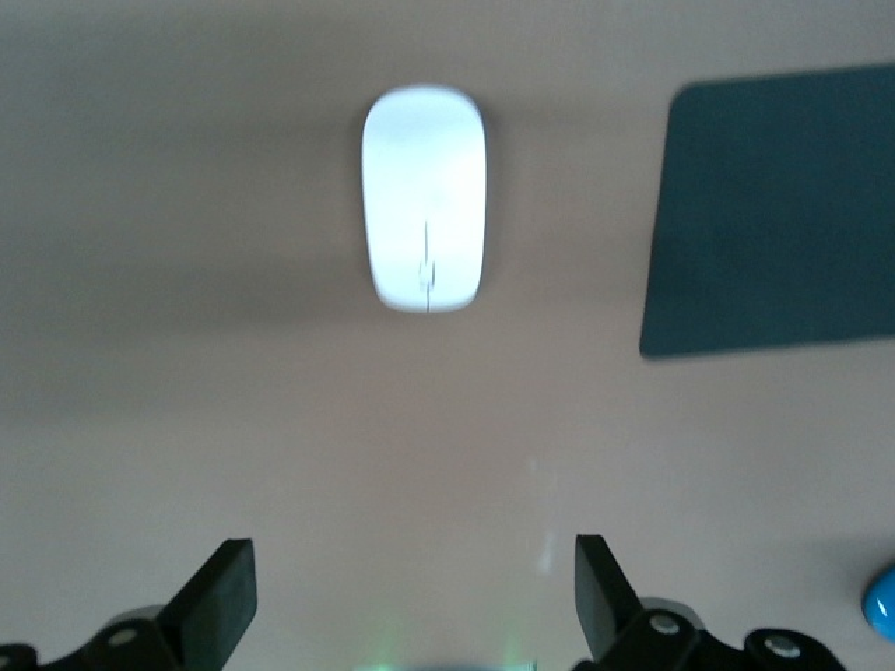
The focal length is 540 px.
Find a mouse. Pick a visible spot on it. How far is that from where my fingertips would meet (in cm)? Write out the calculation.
Where the fingertips would meet: at (417, 546), depth ≈ 16.4 cm
Mouse: at (424, 199), depth ≈ 26.9 cm
Ahead = object depth - fingertip depth = 26.9 - 16.4 = 10.5 cm
Right of the fingertips ≈ -0.3 cm
Down from the fingertips ≈ -13.3 cm
Distance = √(ahead² + right² + down²) = √(10.5² + (-0.3)² + (-13.3)²) = 16.9 cm
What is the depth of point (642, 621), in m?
0.11
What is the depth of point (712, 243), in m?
0.30
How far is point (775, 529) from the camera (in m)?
0.46
